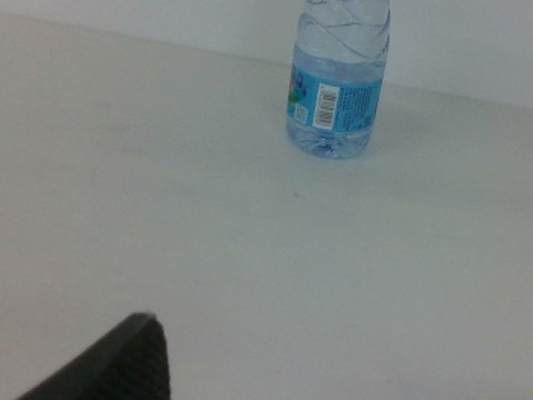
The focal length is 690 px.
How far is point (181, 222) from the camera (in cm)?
40.5
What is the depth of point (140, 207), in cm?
41.0
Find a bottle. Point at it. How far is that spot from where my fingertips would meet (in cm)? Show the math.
Where the fingertips would meet: pixel (373, 357), depth ≈ 11.9 cm
Bottle: pixel (343, 23), depth ≈ 44.6 cm
Ahead = object depth − fingertip depth = 44.6 − 11.9 = 32.7 cm
Right of the fingertips ≈ -0.1 cm
Down from the fingertips ≈ -12.9 cm
Total distance = √(ahead² + right² + down²) = √(32.7² + (-0.1)² + (-12.9)²) = 35.2 cm
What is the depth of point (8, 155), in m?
0.43
